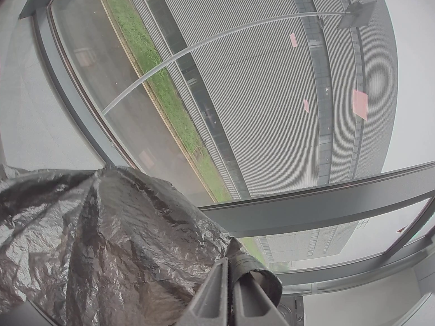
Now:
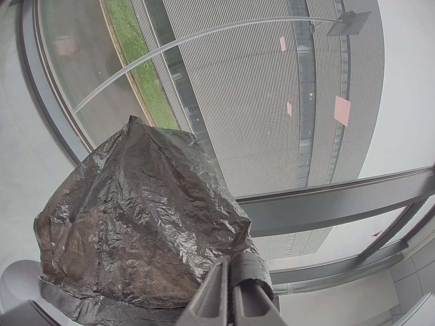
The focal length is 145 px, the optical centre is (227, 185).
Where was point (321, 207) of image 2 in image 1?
[345, 202]
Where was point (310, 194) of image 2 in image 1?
[331, 191]
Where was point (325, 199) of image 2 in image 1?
[349, 195]
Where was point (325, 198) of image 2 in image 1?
[348, 194]
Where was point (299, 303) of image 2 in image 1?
[323, 303]
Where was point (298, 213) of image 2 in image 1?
[323, 209]
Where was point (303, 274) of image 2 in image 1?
[327, 274]
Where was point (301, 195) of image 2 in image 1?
[325, 192]
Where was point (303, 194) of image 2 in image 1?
[328, 190]
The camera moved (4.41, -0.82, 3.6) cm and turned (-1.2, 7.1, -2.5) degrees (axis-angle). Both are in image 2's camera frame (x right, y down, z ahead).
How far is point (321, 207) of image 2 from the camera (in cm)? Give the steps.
Same point in image 1: (345, 202)
Lens distortion: too large to triangulate
Estimated depth ~ 55.2 cm
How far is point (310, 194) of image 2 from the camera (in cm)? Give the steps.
Same point in image 1: (331, 191)
Lens distortion: too large to triangulate
Estimated depth ~ 60.1 cm
